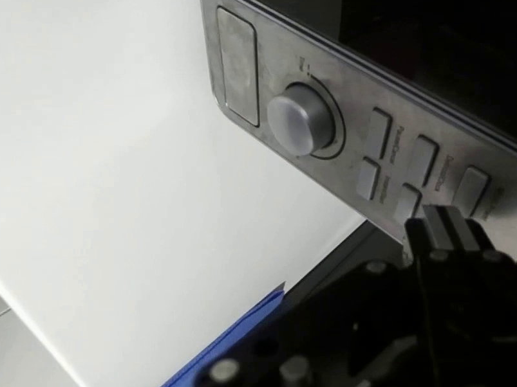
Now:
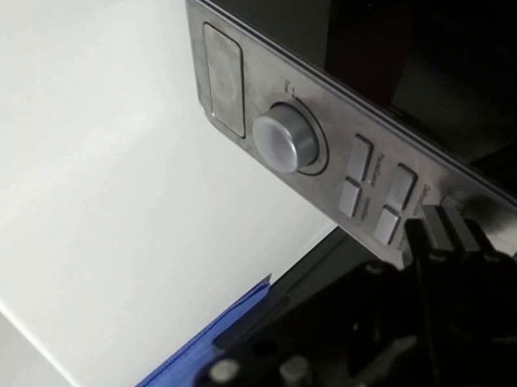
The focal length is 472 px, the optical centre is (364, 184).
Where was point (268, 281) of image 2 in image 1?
[282, 289]
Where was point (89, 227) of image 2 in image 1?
[102, 223]
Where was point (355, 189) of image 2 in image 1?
[373, 169]
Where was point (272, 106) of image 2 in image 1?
[287, 87]
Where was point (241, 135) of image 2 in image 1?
[255, 124]
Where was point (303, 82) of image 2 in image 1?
[319, 57]
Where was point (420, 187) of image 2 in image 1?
[442, 158]
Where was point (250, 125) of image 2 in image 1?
[264, 110]
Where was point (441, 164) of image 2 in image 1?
[465, 130]
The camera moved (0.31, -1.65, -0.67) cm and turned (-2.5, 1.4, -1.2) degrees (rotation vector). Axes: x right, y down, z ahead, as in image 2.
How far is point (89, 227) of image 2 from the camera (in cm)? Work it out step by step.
Match in image 1: (102, 223)
Lens distortion: small
Without the rotation = (102, 223) rotated by (2.5, -1.4, 1.2) degrees = (87, 197)
Parallax in y = 197 - 227 = -30 px
Pixels from centre = 197 - 184 = 13 px
Depth = (focal length · move down - pixels from centre · move ahead) / parallax = (472 · (-1.65) - 13 · (-0.67)) / (-30) = (-778.8 - (-8.71)) / (-30) = -770.09 / (-30) = 25.7 cm
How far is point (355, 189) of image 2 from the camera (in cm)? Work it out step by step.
Match in image 1: (373, 169)
Lens distortion: small
Without the rotation = (373, 169) rotated by (2.5, -1.4, 1.2) degrees = (362, 148)
Parallax in y = 148 - 189 = -41 px
Pixels from centre = 148 - 184 = -36 px
Depth = (focal length · move down - pixels from centre · move ahead) / parallax = (472 · (-1.65) - (-36) · (-0.67)) / (-41) = (-778.8 - 24.12) / (-41) = -802.92 / (-41) = 19.6 cm
